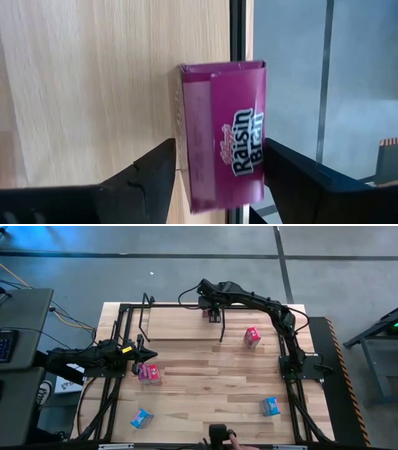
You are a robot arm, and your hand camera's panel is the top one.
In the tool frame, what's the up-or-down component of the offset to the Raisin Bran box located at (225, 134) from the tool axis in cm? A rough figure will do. Looks like 2cm up.
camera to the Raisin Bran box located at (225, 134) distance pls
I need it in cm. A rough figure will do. About 8cm.
